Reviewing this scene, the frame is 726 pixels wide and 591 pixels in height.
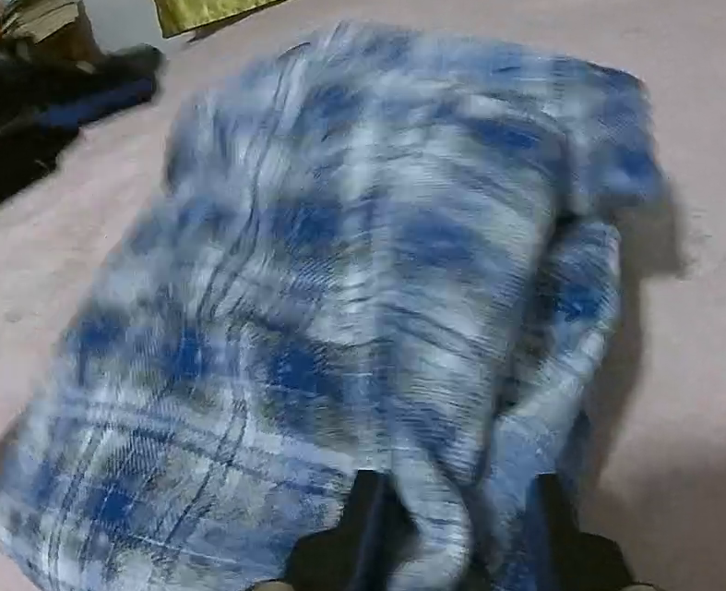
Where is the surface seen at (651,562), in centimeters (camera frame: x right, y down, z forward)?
(7.3, 6.9, 12.1)

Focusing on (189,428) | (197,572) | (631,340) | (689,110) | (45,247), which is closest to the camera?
(197,572)

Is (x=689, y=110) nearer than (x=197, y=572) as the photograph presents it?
No

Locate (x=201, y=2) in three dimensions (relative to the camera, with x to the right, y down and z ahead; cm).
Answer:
(-38.9, -66.5, 114.0)

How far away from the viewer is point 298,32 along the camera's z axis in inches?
30.73

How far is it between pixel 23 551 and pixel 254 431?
0.288 ft

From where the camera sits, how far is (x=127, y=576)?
123 millimetres

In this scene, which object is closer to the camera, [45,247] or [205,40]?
[45,247]

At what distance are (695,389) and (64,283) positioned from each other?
42.3 centimetres

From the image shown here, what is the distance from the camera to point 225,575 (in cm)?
11.9

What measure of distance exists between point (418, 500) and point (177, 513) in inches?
2.50

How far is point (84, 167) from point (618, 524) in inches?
27.66

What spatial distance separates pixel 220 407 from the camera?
0.149 m

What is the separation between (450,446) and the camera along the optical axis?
125 millimetres

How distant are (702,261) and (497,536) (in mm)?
144

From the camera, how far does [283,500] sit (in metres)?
0.130

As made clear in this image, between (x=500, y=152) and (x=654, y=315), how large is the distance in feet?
0.265

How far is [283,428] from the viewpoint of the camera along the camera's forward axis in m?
0.141

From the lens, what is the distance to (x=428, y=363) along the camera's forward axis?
0.136 m

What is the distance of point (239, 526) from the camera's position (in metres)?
0.127

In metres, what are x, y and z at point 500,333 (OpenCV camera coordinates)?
(0.034, 0.010, 0.140)

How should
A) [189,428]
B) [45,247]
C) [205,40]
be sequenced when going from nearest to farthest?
[189,428], [45,247], [205,40]
